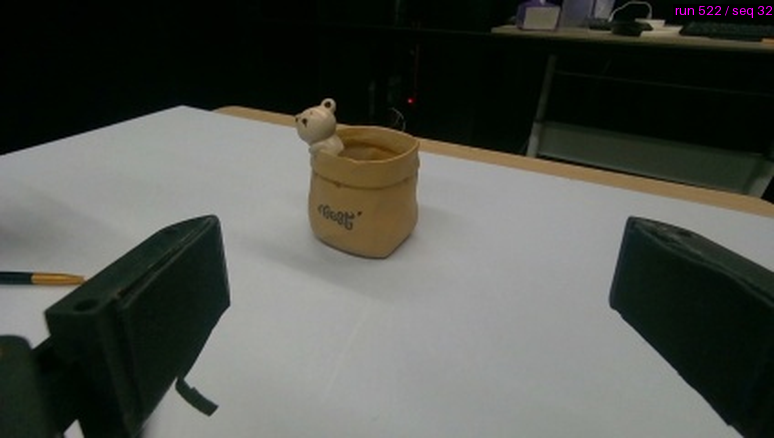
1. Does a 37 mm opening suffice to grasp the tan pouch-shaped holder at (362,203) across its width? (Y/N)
N
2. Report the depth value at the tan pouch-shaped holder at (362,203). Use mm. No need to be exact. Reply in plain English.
Relative to the camera, the tan pouch-shaped holder at (362,203) sits at a depth of 266 mm.
